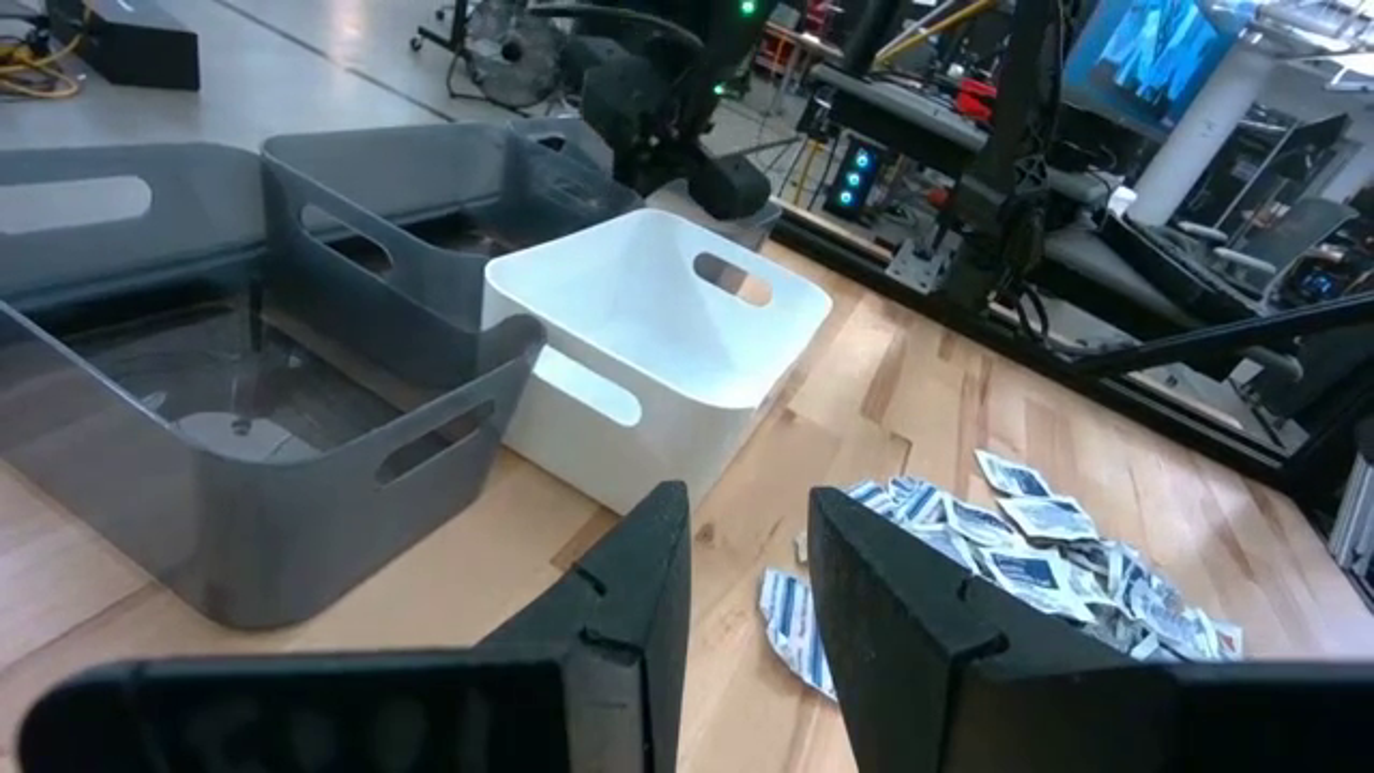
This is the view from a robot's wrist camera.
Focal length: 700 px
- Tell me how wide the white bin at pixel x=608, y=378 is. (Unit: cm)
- 14.0 centimeters
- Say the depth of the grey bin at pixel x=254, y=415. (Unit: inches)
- 13.4 inches
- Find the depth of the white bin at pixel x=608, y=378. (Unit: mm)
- 298 millimeters
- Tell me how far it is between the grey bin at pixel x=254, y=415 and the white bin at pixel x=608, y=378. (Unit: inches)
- 7.3 inches
